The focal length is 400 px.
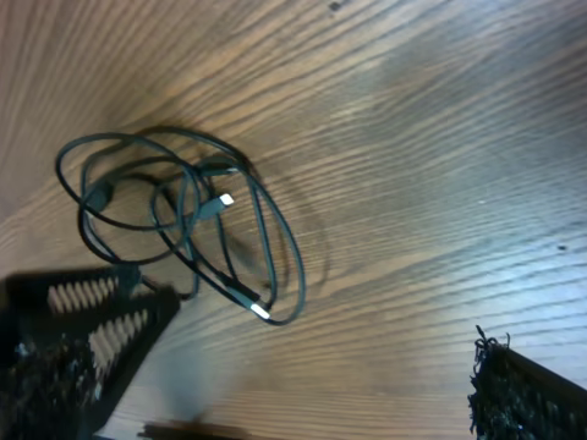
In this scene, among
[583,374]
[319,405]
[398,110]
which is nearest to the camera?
[398,110]

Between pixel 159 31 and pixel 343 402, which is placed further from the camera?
pixel 343 402

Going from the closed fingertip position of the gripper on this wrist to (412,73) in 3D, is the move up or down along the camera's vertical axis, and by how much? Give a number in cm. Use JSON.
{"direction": "up", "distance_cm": 10.5}

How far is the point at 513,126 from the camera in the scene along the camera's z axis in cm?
18.4

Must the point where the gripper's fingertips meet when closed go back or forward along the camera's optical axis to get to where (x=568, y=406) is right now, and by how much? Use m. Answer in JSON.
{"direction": "back", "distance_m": 0.028}

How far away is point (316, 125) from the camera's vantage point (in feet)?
0.752

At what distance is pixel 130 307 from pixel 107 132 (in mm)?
169

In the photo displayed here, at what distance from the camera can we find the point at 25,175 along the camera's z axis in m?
0.413

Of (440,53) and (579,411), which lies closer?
(579,411)

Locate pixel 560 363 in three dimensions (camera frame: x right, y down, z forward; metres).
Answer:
(0.156, 0.084, 0.231)

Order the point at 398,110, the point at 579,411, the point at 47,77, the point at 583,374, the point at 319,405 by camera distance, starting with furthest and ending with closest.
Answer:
the point at 319,405 → the point at 47,77 → the point at 583,374 → the point at 398,110 → the point at 579,411

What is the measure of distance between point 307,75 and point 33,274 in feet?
0.695

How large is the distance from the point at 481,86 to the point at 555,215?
7.4 cm

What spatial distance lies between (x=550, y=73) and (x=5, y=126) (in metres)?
0.451

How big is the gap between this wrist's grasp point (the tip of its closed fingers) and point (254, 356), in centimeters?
30.0

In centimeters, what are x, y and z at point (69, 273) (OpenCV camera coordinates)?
(-15.0, 3.6, 26.1)

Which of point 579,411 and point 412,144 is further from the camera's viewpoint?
point 412,144

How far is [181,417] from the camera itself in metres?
0.534

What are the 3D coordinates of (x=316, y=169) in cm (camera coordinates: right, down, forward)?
(1.4, -3.1, 24.4)

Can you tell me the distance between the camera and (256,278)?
32.1 centimetres

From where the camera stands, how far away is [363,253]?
0.259m

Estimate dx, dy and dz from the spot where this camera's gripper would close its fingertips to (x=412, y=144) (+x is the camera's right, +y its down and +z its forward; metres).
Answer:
(0.064, -0.074, 0.114)

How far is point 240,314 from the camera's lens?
35.5cm

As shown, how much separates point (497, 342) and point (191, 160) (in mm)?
237

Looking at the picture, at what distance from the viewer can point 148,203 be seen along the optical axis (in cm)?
33.8

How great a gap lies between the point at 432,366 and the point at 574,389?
0.739ft

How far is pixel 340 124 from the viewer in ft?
0.728
